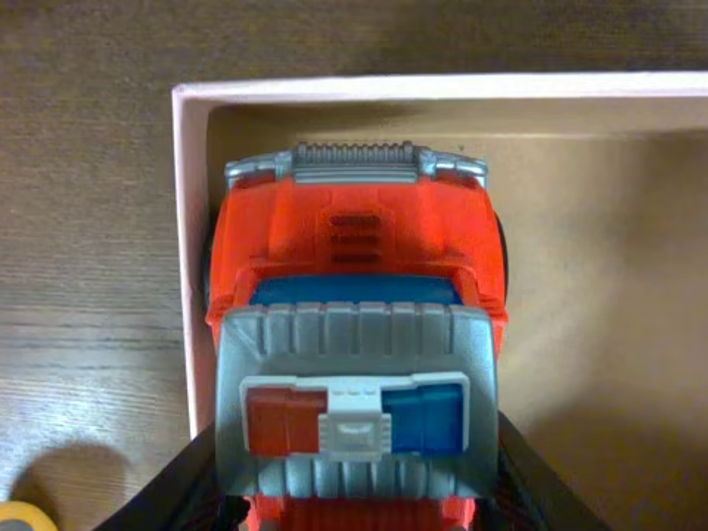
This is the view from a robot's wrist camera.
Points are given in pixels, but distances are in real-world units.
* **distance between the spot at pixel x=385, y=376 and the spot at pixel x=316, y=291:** 1.7 cm
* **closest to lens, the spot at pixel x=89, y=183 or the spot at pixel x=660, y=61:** The spot at pixel x=660, y=61
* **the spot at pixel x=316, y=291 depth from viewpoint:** 7.6 cm
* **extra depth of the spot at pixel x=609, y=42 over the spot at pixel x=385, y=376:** 10.6 cm
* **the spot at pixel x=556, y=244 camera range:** 19.0 cm
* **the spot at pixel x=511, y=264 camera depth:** 19.3 cm
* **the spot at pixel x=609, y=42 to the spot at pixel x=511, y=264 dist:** 8.8 cm
